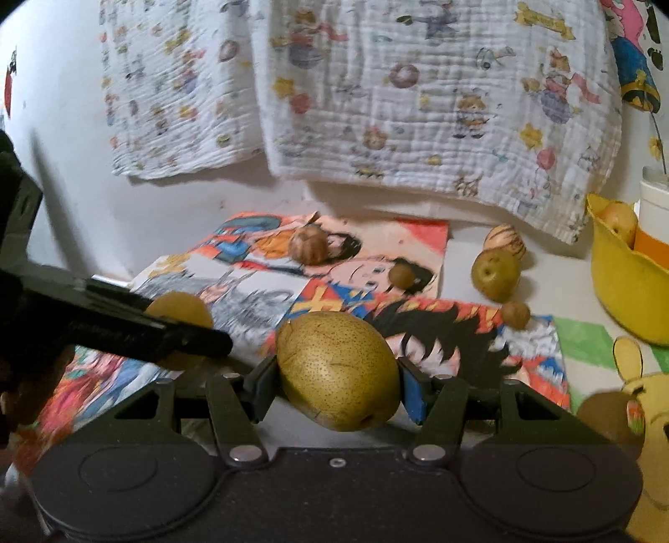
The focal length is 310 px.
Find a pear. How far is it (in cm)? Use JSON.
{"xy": [340, 374], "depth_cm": 11.1}
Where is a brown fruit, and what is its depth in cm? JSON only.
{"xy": [514, 313], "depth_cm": 24.9}
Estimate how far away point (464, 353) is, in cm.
24.2
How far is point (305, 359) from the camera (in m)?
0.12
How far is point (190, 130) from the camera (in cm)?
47.2
